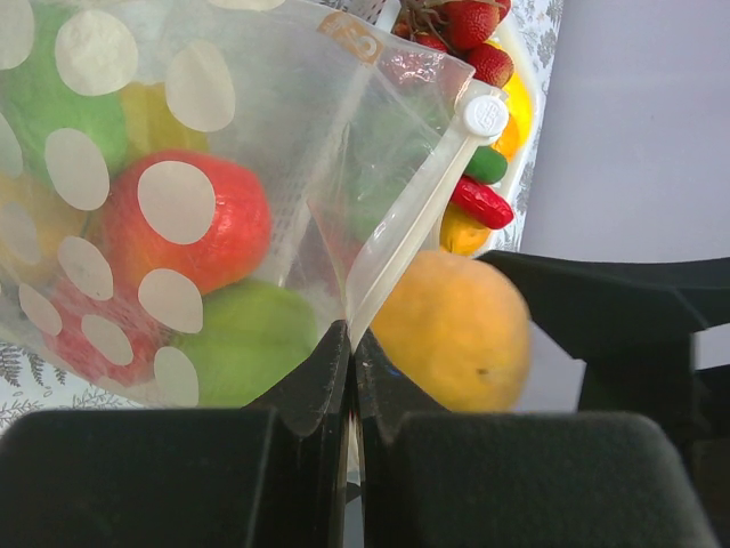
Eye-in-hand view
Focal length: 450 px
**Question:** How far does the zipper strip at (x=416, y=223) lie from the point of view of this shot?
Options: 5.0 inches | 3.0 inches | 1.7 inches | 8.4 inches
**Answer:** 5.0 inches

**Question:** From this vantage point, how far off is the surface at (x=634, y=402)?
Options: 7.0 inches | 9.8 inches | 5.0 inches
**Answer:** 7.0 inches

**Question:** Give me the range from the camera to the surface at (x=161, y=371).
Options: 2.3 inches | 7.1 inches | 3.4 inches | 4.9 inches
**Answer:** 7.1 inches

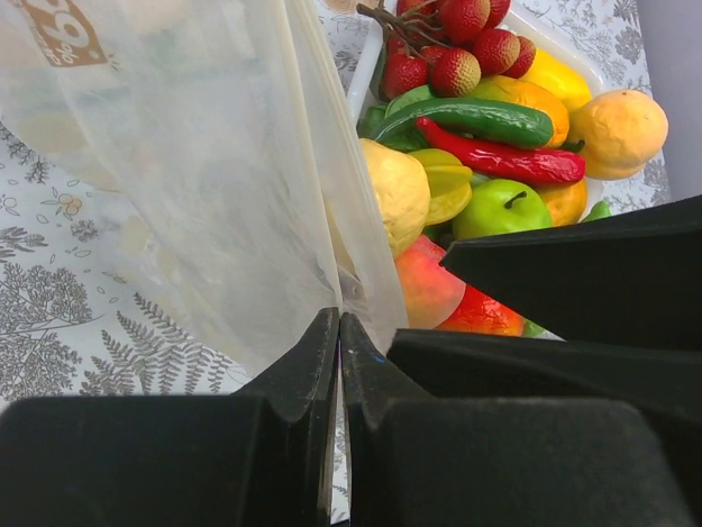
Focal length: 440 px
**Question:** How far does the surface at (x=32, y=379) lie from the point of view of this shot?
Options: 5.7 inches | 12.5 inches | 2.6 inches
**Answer:** 12.5 inches

**Question:** From this vantage point, how far off is the surface at (x=554, y=371)?
Options: 3.7 inches | 2.6 inches | 1.8 inches
**Answer:** 3.7 inches

**Question:** Give me the range from the camera to the surface at (x=561, y=332).
Options: 3.1 inches | 5.9 inches | 0.9 inches | 1.6 inches
**Answer:** 5.9 inches

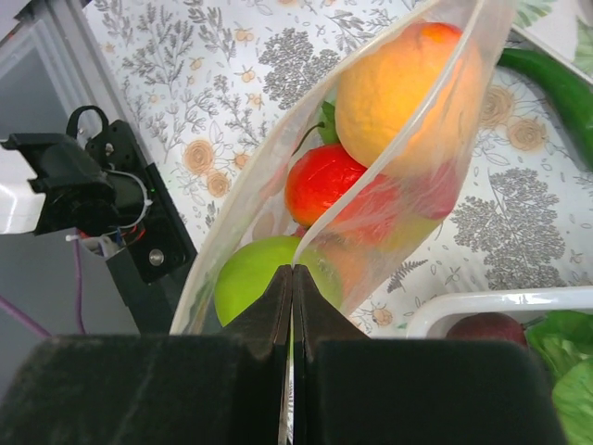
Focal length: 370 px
**Question:** How far does the green pepper at (x=556, y=88) lie from the point of view of this shot?
Options: 11.7 inches | 6.6 inches | 3.8 inches
**Answer:** 11.7 inches

**Question:** From this vantage point, how far off is the orange fruit at (x=408, y=88)?
Options: 3.9 inches | 2.3 inches | 10.8 inches | 6.5 inches
**Answer:** 6.5 inches

**Question:** Give me the range from the camera to the surface at (x=8, y=289).
Options: 4.3 inches | 9.3 inches | 2.0 inches | 20.2 inches
**Answer:** 20.2 inches

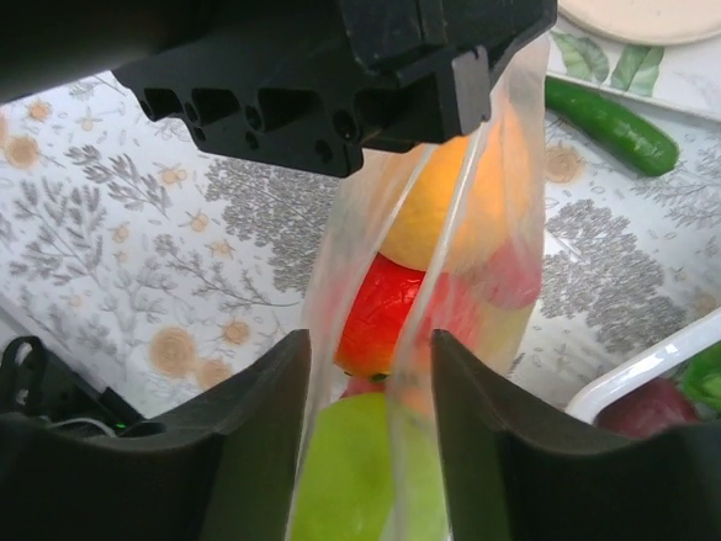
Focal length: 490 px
**Question:** How far does the surface at (x=593, y=153) lie from the point of view of this shot?
Options: 43.1 inches | 76.1 inches | 13.8 inches | 24.4 inches
**Answer:** 13.8 inches

**Question:** From this vantage point, how far off is the surface at (x=518, y=524)?
Options: 8.1 inches | 4.4 inches | 2.4 inches
**Answer:** 2.4 inches

**Question:** Give me the range from the camera to the surface at (x=583, y=86).
Options: 13.2 inches | 23.8 inches | 7.3 inches | 4.1 inches
**Answer:** 13.2 inches

